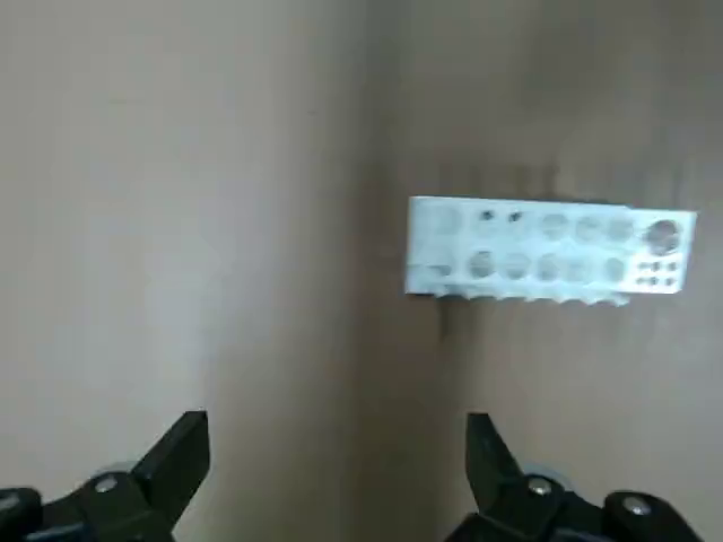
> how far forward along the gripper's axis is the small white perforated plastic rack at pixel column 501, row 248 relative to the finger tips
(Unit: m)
It's 0.216 meters.
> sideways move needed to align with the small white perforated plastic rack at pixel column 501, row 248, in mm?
From here, 118 millimeters to the right.
